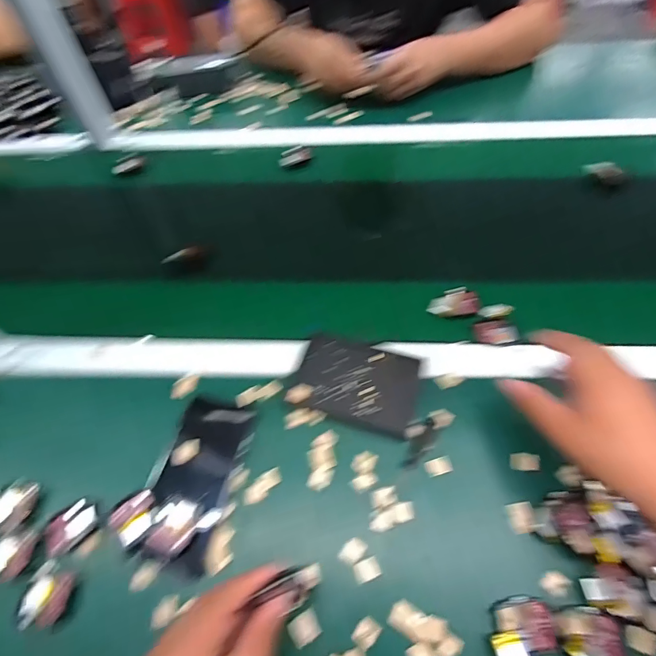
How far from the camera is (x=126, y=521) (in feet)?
1.220

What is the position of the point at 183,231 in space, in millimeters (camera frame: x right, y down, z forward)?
(-308, -205, 852)

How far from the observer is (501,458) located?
407mm

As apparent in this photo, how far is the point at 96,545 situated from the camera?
0.377 metres

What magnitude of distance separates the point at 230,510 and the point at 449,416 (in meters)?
0.238

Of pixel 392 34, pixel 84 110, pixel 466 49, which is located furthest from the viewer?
pixel 392 34

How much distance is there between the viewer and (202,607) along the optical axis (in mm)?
265

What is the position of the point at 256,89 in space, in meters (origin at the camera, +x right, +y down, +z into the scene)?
(-0.145, -0.486, 0.813)

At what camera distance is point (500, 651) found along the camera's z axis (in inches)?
12.31

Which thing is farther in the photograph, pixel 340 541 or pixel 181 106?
pixel 181 106

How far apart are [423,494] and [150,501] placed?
263 mm

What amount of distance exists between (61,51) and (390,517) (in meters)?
0.814

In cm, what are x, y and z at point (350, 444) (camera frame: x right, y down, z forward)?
(2.4, 12.2, 41.6)

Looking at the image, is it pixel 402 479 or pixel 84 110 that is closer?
pixel 402 479

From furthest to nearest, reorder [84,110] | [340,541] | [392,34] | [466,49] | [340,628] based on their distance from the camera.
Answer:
[392,34], [466,49], [84,110], [340,541], [340,628]

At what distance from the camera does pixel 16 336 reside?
0.508 m

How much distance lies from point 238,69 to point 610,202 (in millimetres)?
757

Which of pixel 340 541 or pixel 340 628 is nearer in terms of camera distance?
pixel 340 628

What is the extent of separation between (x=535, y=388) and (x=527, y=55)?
759 millimetres

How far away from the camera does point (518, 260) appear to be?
0.868 m

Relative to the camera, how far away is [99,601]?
1.188 ft

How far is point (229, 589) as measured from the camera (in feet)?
0.913

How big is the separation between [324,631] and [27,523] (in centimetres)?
30.2
